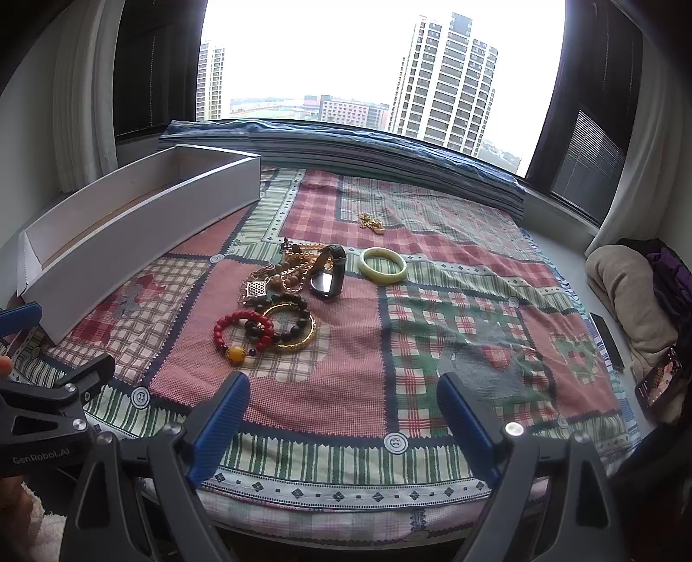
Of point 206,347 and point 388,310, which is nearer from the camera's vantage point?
point 206,347

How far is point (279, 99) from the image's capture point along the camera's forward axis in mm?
690

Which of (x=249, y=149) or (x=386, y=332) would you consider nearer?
(x=386, y=332)

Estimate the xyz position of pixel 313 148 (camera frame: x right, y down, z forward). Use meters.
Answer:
(-0.078, -0.414, 0.650)

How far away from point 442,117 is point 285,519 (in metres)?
1.018

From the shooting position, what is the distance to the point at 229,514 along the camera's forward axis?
14.7 cm

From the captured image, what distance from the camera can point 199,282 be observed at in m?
0.327

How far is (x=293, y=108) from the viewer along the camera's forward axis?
2.335 ft

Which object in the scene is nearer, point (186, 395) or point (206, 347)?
point (186, 395)

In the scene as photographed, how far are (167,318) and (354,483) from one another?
26.9 centimetres

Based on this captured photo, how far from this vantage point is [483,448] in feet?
0.217

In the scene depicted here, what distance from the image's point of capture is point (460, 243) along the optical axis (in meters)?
0.509

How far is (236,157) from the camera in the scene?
46.2cm

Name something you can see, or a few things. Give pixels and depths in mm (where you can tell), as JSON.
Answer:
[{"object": "lit phone", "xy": [660, 385]}, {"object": "gold bangle", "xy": [299, 333]}, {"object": "pale green bangle", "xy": [383, 265]}, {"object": "dark flat bar", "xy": [608, 342]}, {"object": "folded blue blanket", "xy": [346, 147], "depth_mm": 647}, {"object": "red bead bracelet", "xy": [242, 333]}]

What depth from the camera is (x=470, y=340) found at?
0.324 meters

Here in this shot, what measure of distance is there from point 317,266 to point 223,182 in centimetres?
24.7

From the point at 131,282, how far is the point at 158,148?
0.635 metres

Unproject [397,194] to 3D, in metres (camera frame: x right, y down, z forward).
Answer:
(0.144, -0.270, 0.643)
